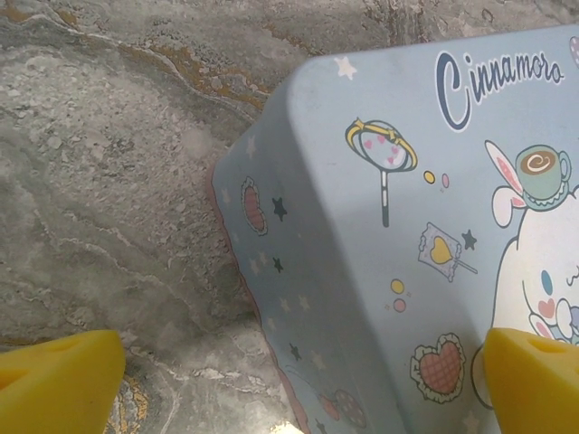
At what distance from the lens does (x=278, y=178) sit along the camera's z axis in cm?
8.6

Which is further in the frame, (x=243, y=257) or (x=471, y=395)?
(x=243, y=257)

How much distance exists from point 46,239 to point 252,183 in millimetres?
69

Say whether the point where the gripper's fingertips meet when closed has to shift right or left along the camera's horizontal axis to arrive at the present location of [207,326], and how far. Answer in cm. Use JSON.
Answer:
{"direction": "left", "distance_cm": 3.2}

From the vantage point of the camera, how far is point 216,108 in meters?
0.146

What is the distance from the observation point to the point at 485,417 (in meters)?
0.087

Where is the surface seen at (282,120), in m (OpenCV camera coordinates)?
(-0.001, -0.021, 0.076)

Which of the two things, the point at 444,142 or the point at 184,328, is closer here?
the point at 444,142

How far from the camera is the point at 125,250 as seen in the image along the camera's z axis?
12.1 centimetres

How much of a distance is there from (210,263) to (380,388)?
79 millimetres

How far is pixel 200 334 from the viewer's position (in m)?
0.132

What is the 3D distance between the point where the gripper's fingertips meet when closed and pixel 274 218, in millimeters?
35

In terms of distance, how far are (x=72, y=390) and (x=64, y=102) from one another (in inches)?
3.63

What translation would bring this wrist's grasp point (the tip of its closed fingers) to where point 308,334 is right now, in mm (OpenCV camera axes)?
(4, -1, 9)

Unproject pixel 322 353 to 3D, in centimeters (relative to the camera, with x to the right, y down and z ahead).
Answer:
(1.0, 3.8, 9.9)

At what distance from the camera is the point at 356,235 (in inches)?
3.01

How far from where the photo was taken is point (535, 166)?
114 mm

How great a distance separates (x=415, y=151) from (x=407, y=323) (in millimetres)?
42

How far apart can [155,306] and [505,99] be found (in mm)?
135

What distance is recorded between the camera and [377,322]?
7.5 centimetres

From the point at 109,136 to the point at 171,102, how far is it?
2.7cm

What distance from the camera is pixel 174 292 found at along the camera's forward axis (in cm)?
12.8

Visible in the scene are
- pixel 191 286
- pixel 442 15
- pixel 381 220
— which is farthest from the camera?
pixel 442 15

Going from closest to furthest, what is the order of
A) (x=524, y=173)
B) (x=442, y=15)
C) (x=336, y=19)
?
1. (x=524, y=173)
2. (x=336, y=19)
3. (x=442, y=15)

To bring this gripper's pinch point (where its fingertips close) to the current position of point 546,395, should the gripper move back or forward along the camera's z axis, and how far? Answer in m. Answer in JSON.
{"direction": "back", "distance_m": 0.026}

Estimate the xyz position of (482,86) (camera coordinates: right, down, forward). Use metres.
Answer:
(0.059, -0.039, 0.106)

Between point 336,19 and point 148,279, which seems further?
point 336,19
